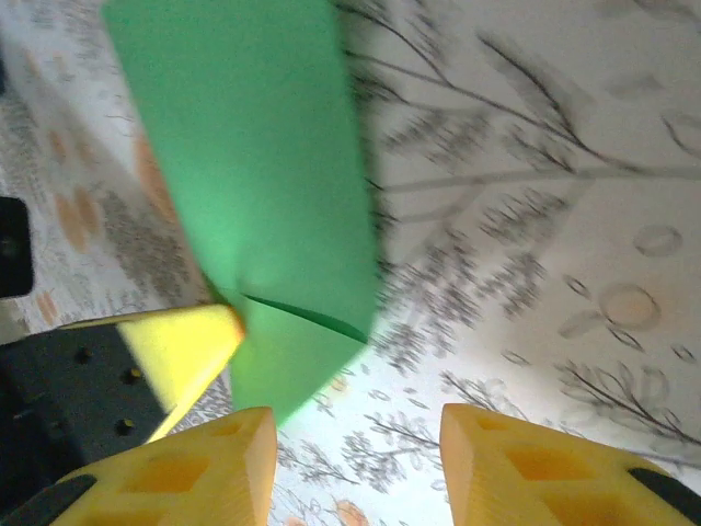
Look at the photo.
Figure out the three-component gripper-frame offset to the green paper seen at (237, 82). Answer in centimeters. left 3.4, up 6.7, forward 6.5
